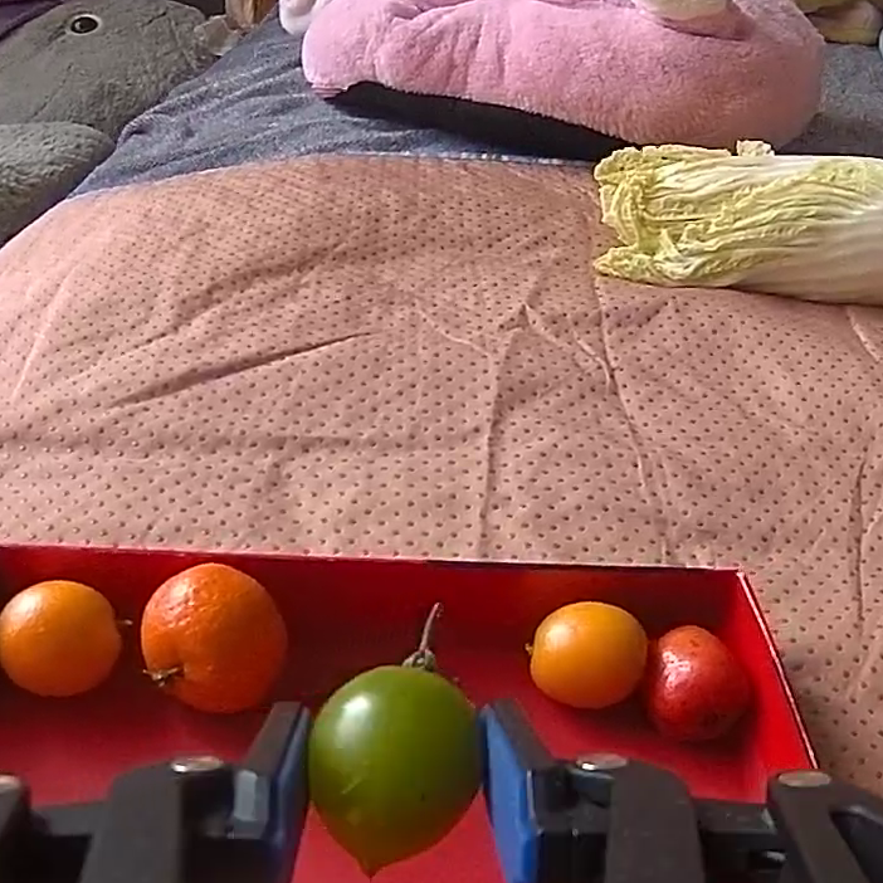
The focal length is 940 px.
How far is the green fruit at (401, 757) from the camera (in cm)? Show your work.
True span ≈ 2.8 cm
Endpoints: (347, 683), (452, 828)
Span in the image = sqrt((452 - 347)^2 + (828 - 683)^2) = 179 px
Distance = focal length * true span / span in the image = 940 * 2.8 / 179 = 14.7 cm
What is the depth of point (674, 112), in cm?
49.9
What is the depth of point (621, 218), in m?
0.458
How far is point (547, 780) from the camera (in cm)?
11.4
